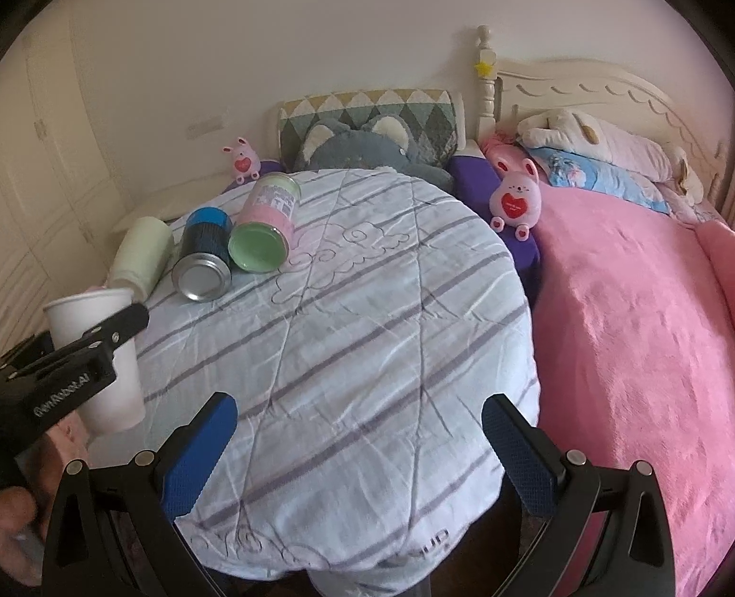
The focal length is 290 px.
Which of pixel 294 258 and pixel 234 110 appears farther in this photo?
pixel 234 110

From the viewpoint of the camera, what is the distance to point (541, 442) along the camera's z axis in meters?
0.070

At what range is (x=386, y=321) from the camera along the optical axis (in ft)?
0.778

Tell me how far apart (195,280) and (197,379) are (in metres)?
0.102

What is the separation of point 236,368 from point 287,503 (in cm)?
11.8

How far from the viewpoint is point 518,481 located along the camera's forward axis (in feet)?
0.239

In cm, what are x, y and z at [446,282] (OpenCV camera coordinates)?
(7.2, -1.5, 26.3)

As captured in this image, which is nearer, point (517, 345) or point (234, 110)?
point (517, 345)

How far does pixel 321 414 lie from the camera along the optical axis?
0.603 feet

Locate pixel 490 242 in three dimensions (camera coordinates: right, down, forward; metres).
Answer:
(0.139, -0.064, 0.307)

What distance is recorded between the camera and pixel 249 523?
13.2cm

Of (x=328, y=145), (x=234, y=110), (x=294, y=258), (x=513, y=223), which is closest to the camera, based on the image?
(x=294, y=258)

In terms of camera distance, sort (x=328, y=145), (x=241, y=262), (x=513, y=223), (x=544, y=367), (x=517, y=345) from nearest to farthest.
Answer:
1. (x=517, y=345)
2. (x=241, y=262)
3. (x=544, y=367)
4. (x=513, y=223)
5. (x=328, y=145)

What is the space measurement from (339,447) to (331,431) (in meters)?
0.012

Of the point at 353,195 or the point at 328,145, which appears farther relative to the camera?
the point at 328,145

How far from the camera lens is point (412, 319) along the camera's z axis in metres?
0.236

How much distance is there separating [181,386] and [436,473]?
0.212 meters

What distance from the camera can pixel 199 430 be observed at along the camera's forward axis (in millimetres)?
76

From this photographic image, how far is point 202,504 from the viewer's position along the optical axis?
138 mm

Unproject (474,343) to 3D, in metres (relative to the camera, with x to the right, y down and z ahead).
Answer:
(0.082, 0.034, 0.214)

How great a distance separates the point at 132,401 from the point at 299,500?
12.3 centimetres

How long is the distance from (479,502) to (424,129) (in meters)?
1.056

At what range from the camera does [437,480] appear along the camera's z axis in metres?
0.151
